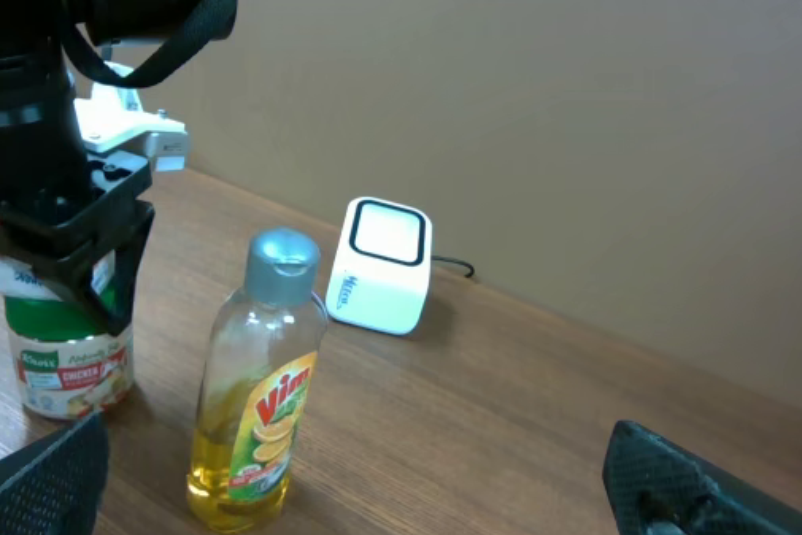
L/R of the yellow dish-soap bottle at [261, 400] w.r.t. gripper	left
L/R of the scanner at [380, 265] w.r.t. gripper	right
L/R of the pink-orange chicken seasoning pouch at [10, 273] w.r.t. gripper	left
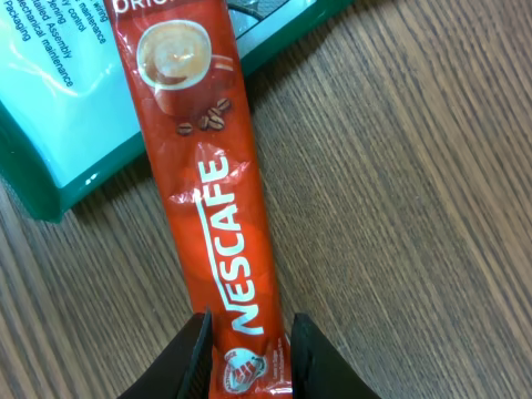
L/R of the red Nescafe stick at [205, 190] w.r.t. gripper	left
